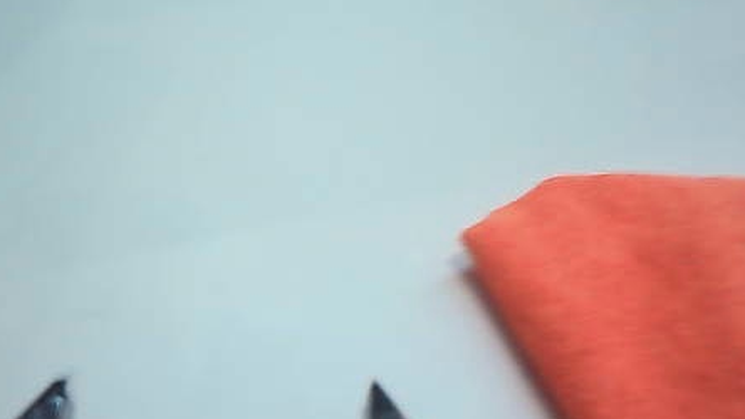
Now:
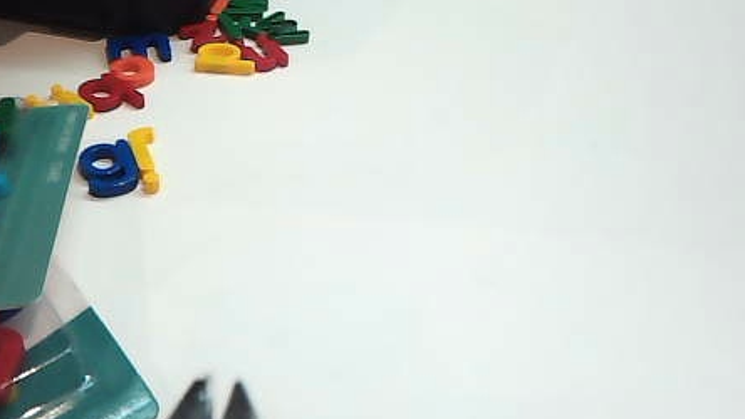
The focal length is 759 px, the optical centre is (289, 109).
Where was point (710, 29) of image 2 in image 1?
[297, 28]
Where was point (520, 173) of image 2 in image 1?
[127, 198]
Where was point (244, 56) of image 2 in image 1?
out of view
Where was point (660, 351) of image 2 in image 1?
[243, 323]
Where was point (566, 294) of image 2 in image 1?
[163, 299]
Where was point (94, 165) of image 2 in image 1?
out of view
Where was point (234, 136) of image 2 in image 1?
out of view
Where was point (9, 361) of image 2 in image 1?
out of view
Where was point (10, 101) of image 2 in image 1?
out of view
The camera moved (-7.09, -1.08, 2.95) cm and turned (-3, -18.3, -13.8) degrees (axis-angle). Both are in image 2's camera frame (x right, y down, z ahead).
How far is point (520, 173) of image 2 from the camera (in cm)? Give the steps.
Same point in image 1: (127, 198)
Lens distortion: small
Without the rotation = (127, 198) rotated by (3, 18.3, 13.8) degrees = (359, 145)
Disparity in x = 359 − 520 = -161 px
Pixels from centre = 359 − 289 = 70 px
Depth = (focal length × move right − pixels from centre × move ahead) / disparity = (759 × (-7.09) − 70 × 2.95) / (-161) = (-5381.31 − 206.5) / (-161) = -5587.81 / (-161) = 34.7 cm
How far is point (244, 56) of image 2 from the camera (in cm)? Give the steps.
Same point in image 1: out of view, so can't triangulate
Estimated depth ≈ 41.4 cm
